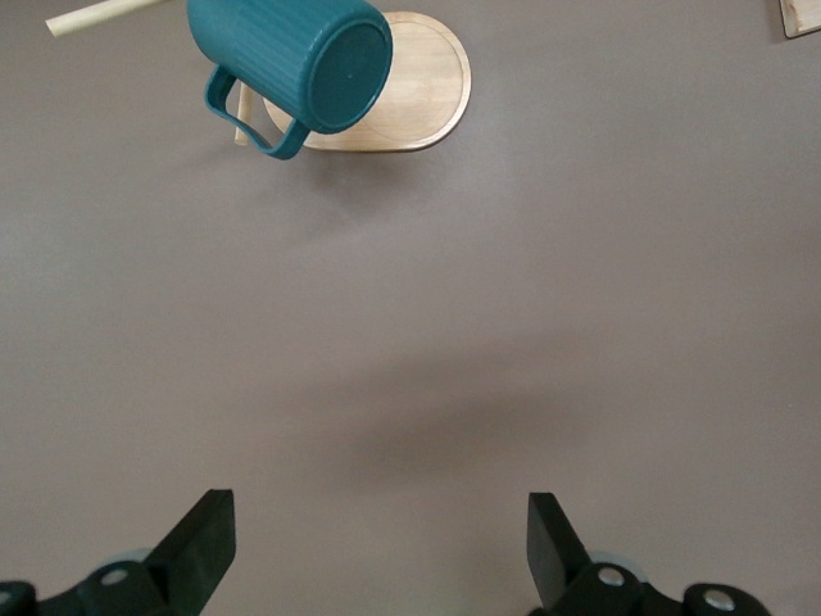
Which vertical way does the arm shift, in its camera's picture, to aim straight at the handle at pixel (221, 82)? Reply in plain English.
Up.
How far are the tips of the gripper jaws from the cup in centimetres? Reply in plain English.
I estimate 23.7 cm.
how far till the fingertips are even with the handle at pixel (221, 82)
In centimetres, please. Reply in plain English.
18.3 cm forward.
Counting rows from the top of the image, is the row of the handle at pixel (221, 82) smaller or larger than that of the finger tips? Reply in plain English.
The row number is smaller for the handle at pixel (221, 82).
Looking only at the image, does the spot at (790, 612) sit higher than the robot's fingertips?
No.
